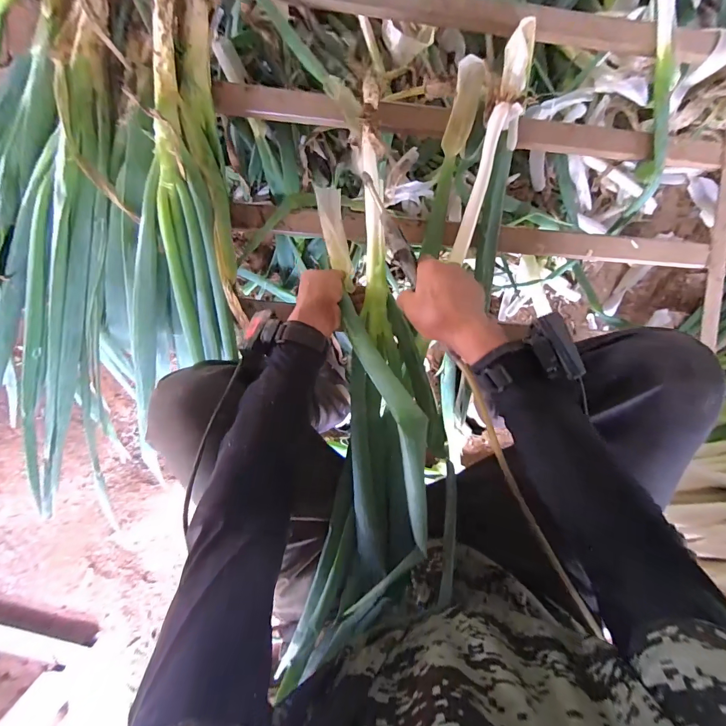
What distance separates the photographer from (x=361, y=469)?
45.2 centimetres

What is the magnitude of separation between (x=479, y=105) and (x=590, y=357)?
1.444 feet

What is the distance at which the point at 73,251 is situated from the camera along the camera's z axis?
53.6 centimetres

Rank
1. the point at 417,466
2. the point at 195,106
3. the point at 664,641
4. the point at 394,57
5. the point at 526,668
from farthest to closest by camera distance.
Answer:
the point at 394,57, the point at 195,106, the point at 417,466, the point at 526,668, the point at 664,641

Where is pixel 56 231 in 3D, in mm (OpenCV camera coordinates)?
(-433, -186, 518)

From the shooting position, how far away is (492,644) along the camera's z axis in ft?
0.929

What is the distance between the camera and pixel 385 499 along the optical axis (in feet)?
1.504

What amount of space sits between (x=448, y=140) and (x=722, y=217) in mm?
490

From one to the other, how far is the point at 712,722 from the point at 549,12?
0.860m

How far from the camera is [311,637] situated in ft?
1.336

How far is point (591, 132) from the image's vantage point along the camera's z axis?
65.1 centimetres

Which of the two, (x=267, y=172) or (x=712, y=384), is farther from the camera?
(x=267, y=172)

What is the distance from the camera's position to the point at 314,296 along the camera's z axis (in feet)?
1.479

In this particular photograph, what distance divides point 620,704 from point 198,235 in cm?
65.5

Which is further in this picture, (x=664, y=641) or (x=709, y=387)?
(x=709, y=387)

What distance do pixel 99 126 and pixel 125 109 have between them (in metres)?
0.045

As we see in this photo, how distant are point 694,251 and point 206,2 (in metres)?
0.880

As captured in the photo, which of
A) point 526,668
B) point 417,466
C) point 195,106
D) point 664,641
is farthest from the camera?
point 195,106

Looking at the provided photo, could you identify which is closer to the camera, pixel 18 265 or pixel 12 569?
pixel 18 265

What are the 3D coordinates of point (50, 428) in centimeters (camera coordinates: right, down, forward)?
(-47.3, 9.9, 55.5)

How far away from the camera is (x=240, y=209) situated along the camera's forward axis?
1.921 feet

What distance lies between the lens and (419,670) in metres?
0.259

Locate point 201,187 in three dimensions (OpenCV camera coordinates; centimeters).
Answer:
(-23.5, -25.6, 53.3)
